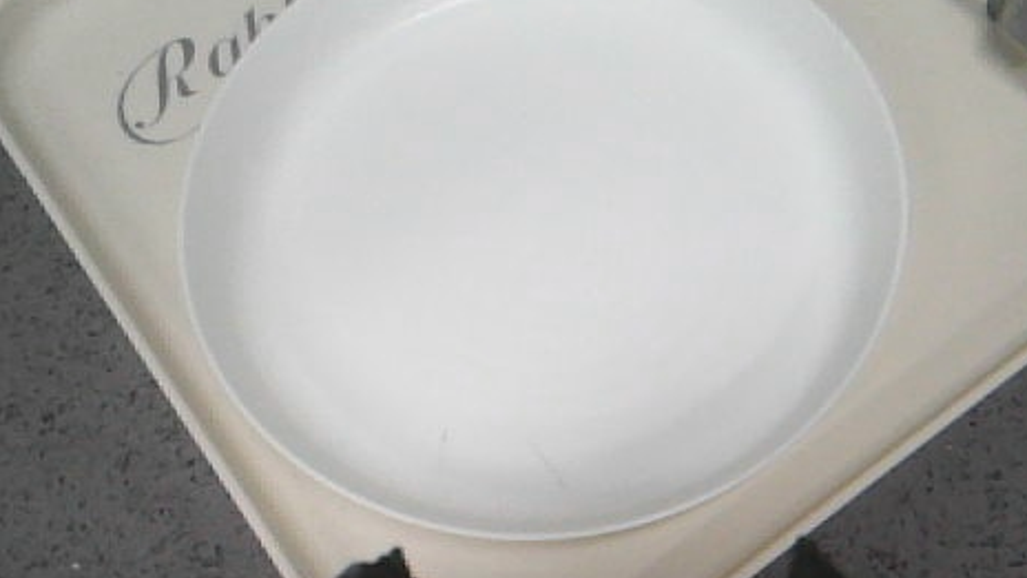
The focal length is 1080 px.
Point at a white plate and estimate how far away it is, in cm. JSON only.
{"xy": [545, 200], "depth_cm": 29.8}
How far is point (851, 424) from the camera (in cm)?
27.0
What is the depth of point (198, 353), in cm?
28.4
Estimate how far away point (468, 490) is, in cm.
26.6
